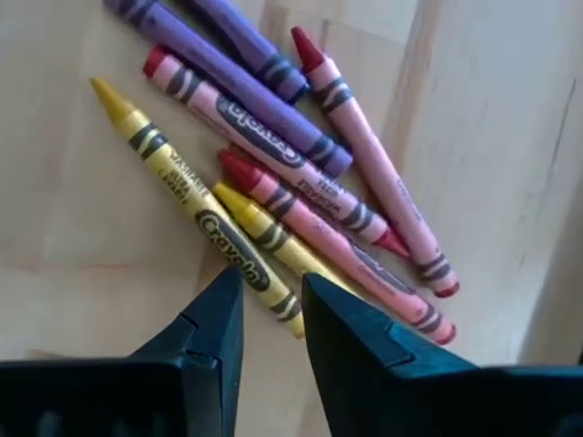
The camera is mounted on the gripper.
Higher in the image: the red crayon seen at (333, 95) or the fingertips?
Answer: The red crayon seen at (333, 95).
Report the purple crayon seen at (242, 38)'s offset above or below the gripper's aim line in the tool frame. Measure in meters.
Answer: Up: 0.064 m.
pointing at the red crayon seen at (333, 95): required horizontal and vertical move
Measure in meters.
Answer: Right: 0.014 m, up: 0.049 m.
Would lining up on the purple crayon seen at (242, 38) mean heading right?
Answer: No.
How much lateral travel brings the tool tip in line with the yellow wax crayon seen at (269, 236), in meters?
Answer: Left: 0.004 m.
